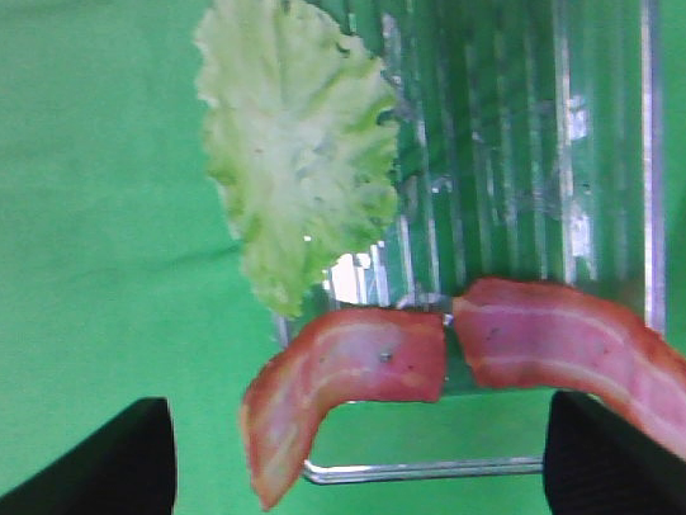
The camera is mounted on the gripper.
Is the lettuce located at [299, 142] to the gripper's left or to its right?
left
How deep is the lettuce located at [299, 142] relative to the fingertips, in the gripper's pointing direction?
0.142 metres
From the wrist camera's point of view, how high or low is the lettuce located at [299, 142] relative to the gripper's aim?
up 0.034 metres
